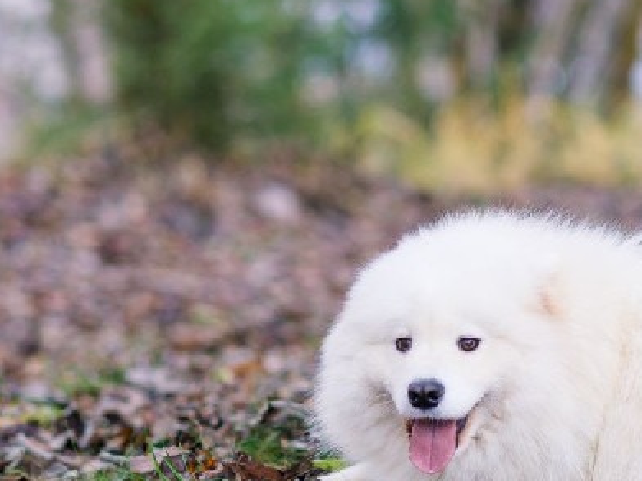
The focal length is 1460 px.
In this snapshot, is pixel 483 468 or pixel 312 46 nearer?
pixel 483 468

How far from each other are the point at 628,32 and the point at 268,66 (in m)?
6.01

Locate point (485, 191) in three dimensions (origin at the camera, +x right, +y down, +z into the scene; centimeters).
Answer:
(129, -39, 1150)

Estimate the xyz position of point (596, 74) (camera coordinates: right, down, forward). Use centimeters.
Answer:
(349, -209, 1826)

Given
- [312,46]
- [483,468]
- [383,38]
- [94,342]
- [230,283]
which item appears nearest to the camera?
[483,468]

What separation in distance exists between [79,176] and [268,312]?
3.59 m

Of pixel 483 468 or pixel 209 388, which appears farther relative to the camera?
pixel 209 388

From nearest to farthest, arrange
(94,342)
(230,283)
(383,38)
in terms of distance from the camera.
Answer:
(94,342)
(230,283)
(383,38)

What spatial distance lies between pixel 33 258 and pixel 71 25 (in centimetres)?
291

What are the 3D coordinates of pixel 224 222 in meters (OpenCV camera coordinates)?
(-0.64, -0.13, 9.97)

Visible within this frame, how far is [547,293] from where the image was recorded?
402 centimetres

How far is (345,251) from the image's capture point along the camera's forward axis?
9.36 metres

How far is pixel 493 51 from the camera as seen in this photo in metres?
13.3

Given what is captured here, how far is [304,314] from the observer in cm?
749

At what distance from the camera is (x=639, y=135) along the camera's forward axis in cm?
1318

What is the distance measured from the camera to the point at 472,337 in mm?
3919

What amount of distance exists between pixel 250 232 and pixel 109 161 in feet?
5.19

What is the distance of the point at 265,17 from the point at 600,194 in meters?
3.01

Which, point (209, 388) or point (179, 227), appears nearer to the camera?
point (209, 388)

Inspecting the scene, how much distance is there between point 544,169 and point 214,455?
797cm

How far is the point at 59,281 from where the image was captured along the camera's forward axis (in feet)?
28.4

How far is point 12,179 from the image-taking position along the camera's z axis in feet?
35.5

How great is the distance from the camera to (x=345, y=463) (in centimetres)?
471
